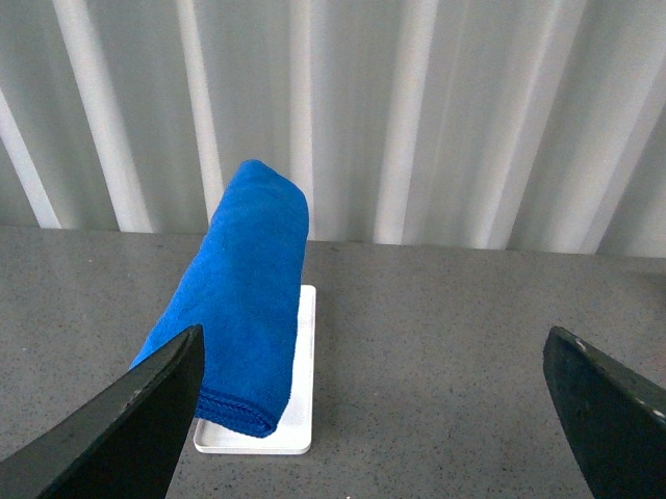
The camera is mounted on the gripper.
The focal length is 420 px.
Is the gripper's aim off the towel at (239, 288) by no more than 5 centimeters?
No.

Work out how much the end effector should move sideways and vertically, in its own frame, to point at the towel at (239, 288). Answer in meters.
0.074 meters to the left, then 0.099 meters down.

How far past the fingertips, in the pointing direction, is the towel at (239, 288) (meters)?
0.167 meters.

